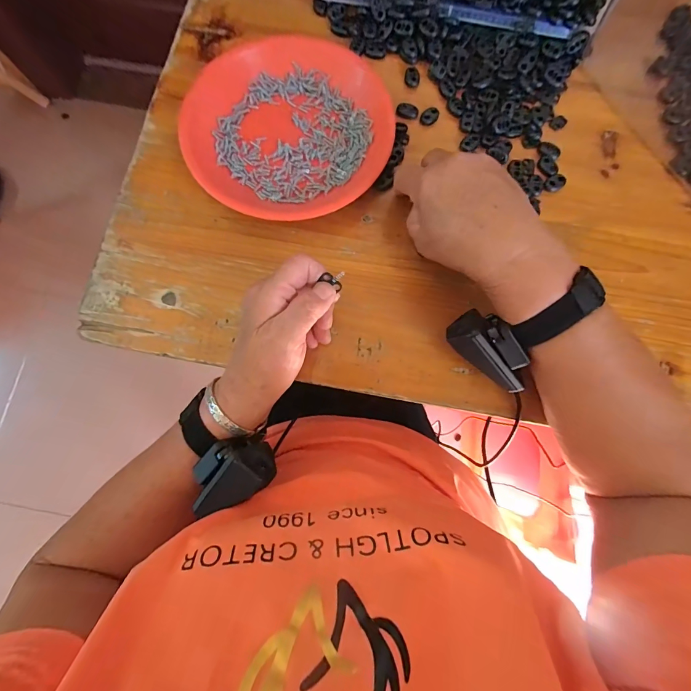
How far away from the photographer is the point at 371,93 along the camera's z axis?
0.338m

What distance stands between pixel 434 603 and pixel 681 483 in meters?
0.184

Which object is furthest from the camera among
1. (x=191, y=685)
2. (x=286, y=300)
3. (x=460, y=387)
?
(x=460, y=387)

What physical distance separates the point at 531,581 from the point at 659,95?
1.577 ft

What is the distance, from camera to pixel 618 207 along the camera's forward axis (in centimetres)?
34.2

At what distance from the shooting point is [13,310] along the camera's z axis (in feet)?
4.633

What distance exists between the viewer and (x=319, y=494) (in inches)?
10.36

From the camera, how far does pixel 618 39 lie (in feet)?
1.216

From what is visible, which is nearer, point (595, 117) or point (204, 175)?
point (204, 175)

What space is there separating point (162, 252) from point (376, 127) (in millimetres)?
235

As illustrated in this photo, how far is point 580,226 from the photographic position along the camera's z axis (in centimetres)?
33.8

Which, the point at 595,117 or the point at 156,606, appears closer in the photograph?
the point at 156,606

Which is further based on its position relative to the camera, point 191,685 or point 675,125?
point 675,125

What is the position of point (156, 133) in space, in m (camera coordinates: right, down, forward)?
(-0.191, -0.215, 0.348)

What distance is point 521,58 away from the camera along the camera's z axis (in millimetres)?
356

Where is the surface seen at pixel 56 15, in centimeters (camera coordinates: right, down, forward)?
(-88.2, -100.8, 103.5)

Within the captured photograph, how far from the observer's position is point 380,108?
0.334m

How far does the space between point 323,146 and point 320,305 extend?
190 millimetres

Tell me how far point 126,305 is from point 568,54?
0.509 metres

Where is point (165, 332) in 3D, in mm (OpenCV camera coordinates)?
(-162, -13, 315)

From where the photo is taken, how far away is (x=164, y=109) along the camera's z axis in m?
0.350

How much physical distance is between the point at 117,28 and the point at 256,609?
5.506 ft

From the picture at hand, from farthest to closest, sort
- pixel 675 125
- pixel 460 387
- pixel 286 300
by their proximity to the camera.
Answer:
1. pixel 675 125
2. pixel 460 387
3. pixel 286 300
